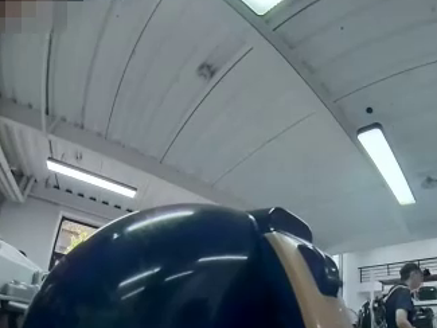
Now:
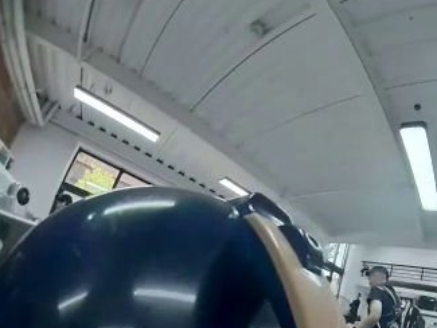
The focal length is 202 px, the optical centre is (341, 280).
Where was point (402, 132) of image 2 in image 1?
[360, 137]
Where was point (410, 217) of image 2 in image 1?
[390, 214]
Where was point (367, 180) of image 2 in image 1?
[341, 190]
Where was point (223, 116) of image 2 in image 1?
[192, 161]
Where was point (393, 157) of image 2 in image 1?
[358, 163]
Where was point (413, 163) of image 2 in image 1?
[378, 163]
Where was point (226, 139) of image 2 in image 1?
[199, 181]
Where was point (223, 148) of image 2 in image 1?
[199, 191]
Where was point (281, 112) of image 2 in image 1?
[245, 145]
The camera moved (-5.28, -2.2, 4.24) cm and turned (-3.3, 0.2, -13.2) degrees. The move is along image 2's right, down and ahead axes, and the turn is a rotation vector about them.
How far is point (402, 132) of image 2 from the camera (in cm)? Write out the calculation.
Same point in image 1: (360, 137)
Lens distortion: too large to triangulate
Depth ≈ 123.5 cm
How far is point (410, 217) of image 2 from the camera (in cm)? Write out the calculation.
Same point in image 1: (390, 214)
Lens distortion: too large to triangulate
Depth ≈ 294.5 cm
